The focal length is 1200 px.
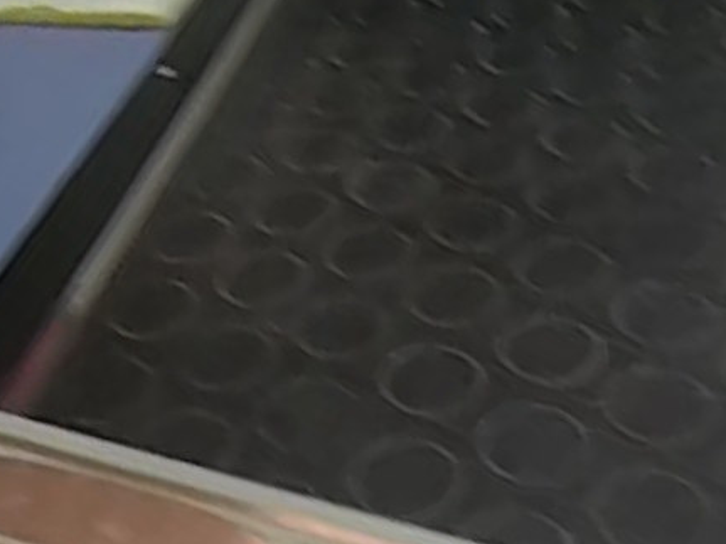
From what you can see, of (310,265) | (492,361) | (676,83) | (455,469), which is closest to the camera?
(455,469)

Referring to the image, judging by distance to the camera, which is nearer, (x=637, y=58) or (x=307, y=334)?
(x=307, y=334)

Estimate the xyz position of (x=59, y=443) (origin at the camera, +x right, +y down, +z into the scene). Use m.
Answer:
(-0.099, 0.056, 0.384)

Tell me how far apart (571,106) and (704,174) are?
8.9 cm

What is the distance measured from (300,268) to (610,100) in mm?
210

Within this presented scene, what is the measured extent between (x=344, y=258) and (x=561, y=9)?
27.1 centimetres

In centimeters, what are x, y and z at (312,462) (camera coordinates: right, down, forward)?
(-1.9, 7.3, 45.8)

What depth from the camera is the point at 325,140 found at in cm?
63.5

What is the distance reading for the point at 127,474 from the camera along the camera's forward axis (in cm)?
37.7

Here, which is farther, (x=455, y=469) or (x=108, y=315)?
(x=108, y=315)

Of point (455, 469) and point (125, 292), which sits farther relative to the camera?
point (125, 292)

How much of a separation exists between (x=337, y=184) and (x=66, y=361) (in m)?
0.172

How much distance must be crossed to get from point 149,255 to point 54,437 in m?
0.188

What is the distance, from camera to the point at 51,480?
14.37 inches

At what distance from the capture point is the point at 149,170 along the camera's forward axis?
2.040 feet

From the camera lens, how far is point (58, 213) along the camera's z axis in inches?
23.62

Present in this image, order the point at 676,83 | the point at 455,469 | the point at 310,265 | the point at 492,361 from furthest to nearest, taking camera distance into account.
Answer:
the point at 676,83 → the point at 310,265 → the point at 492,361 → the point at 455,469

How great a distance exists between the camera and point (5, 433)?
382 mm

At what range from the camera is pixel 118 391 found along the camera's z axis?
485 millimetres

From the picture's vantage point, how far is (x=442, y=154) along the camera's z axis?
61.8 cm

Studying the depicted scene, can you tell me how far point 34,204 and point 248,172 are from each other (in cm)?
11.3

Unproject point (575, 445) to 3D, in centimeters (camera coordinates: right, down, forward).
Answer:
(8.0, 6.6, 45.9)

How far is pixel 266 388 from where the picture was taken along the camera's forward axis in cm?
48.9
